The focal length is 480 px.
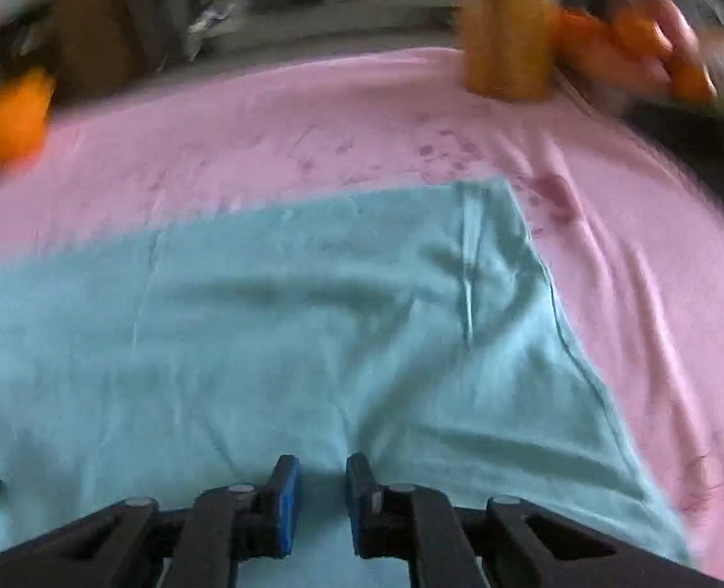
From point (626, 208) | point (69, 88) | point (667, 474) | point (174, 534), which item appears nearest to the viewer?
point (174, 534)

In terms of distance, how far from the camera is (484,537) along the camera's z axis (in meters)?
0.082

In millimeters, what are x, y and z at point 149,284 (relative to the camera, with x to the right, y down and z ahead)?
(-139, -9, 293)

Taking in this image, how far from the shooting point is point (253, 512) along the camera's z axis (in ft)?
0.296

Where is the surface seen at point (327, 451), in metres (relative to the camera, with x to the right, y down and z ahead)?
(-0.013, 0.060, 0.175)

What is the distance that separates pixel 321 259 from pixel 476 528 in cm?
20.3

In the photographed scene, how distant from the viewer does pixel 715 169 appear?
12.61 inches

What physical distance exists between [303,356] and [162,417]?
0.247 ft

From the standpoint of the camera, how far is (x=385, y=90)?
0.475 metres

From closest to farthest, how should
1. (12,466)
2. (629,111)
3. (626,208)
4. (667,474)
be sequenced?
(667,474), (12,466), (626,208), (629,111)

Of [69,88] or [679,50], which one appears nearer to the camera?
[679,50]

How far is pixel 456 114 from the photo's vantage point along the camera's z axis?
0.413 metres

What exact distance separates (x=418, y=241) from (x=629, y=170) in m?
0.192

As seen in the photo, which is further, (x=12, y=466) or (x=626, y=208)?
(x=626, y=208)

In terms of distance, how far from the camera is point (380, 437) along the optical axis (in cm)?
18.6

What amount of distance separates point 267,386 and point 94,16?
2.232 m

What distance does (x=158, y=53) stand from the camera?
76.11 inches

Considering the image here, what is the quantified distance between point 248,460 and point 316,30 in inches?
89.55

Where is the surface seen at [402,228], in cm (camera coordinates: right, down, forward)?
(2.4, -3.9, 28.2)

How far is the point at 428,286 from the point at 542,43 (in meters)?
0.294

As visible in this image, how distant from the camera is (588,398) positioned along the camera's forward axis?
0.616ft

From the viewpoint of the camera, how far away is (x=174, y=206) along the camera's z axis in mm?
361

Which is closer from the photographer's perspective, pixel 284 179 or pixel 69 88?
pixel 284 179
